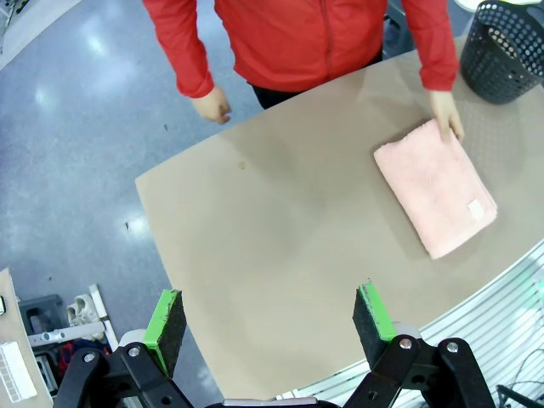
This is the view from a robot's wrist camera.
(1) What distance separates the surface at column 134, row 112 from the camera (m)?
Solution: About 1.82 metres from the camera.
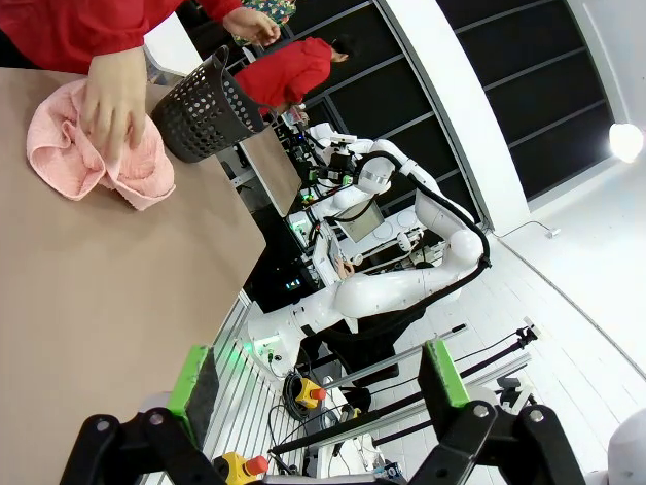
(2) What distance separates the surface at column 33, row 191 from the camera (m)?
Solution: About 0.39 metres from the camera.
